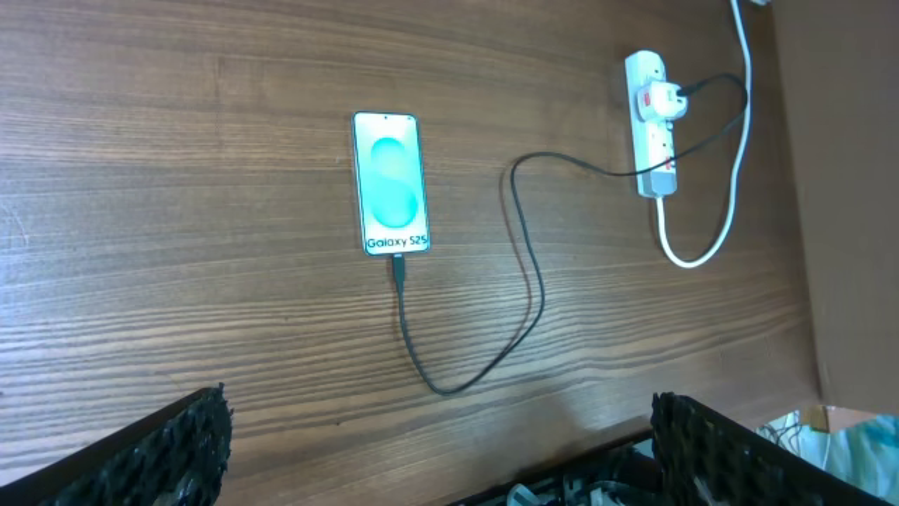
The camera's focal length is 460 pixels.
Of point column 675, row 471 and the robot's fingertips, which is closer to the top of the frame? the robot's fingertips
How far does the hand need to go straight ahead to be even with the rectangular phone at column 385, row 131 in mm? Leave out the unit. 404
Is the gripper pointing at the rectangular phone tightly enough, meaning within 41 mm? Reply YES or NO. NO
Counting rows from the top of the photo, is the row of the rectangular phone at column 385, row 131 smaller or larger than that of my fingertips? smaller
